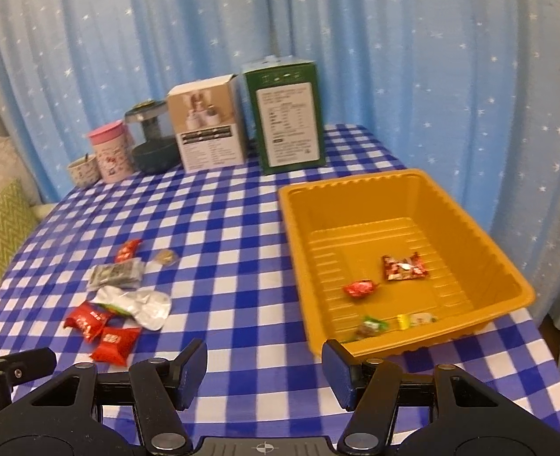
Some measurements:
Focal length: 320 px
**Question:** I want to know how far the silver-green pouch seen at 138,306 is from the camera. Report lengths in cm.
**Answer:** 35.8

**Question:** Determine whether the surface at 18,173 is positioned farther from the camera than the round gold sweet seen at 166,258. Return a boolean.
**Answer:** True

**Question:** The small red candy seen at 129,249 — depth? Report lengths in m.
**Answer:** 0.466

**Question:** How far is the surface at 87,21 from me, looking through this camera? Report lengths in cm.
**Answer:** 79.1

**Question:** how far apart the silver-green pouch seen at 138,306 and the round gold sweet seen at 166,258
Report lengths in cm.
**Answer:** 9.6

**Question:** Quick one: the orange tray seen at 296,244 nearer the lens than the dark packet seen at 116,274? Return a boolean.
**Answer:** True

